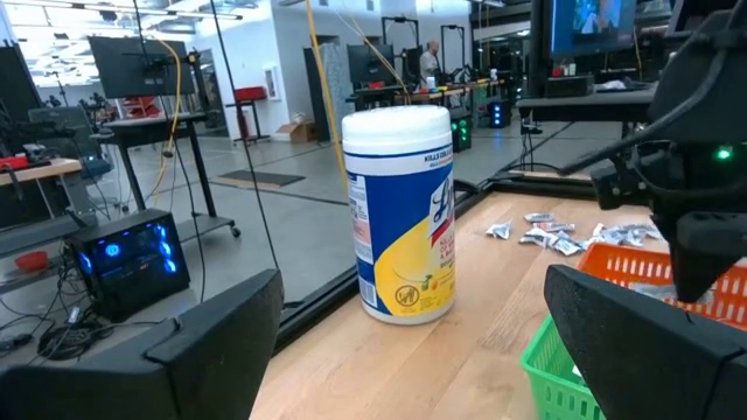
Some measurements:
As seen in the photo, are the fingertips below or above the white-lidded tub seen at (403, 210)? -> Below.
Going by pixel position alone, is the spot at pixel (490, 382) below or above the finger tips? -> Below.
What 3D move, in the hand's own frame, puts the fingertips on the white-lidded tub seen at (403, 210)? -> 0.012 meters right, 0.054 meters down and 0.213 meters forward.
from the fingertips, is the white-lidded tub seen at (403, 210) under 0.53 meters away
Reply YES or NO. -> YES.
